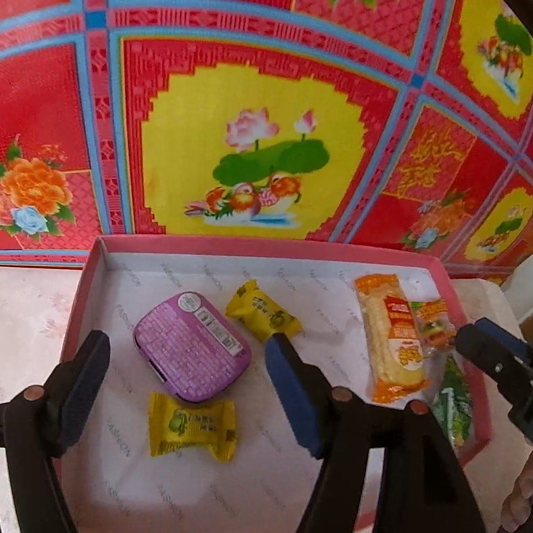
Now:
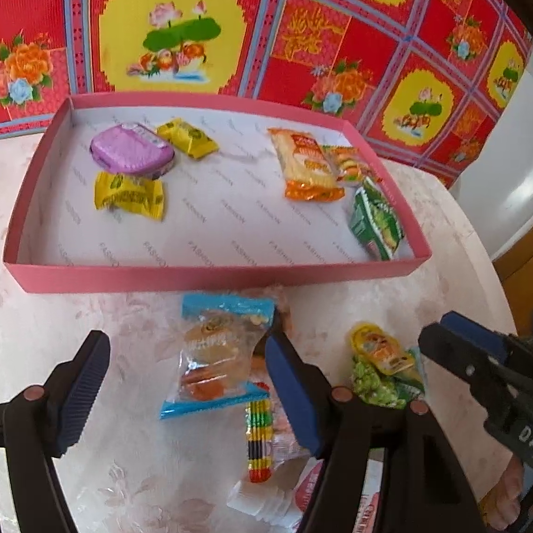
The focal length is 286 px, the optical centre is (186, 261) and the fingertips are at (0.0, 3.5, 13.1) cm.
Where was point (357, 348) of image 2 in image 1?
out of view
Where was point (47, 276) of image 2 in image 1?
out of view
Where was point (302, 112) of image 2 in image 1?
[395, 253]
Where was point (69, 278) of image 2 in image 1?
out of view
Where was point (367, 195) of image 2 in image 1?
[453, 393]
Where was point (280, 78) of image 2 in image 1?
[382, 218]
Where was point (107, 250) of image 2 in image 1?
[166, 494]
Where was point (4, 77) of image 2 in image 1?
[3, 200]
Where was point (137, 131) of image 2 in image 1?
[201, 317]
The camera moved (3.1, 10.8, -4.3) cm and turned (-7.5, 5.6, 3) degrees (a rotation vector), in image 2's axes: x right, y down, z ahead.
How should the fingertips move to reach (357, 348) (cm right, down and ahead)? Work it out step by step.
Same point in image 1: out of view, so can't triangulate
Depth ~ 13.8 cm
Right of the camera ~ 9.9 cm
Down from the camera ~ 5.0 cm
From the fingertips = (right, down, depth) - fingertips = (9.9, 5.0, 13.8) - (0.0, 3.5, 13.1) = (9.9, 1.5, 0.7) cm
Between the fingers? no
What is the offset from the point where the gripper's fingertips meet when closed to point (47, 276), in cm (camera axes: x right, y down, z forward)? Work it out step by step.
Same point in image 1: out of view, so can't triangulate
Depth ~ 12.6 cm
Right of the camera ~ -6.7 cm
Down from the camera ~ 0.7 cm
From the fingertips = (right, down, depth) - fingertips = (-6.7, 0.7, 12.6) - (0.0, 3.5, 13.1) = (-6.7, -2.8, -0.5) cm
Between the fingers? no
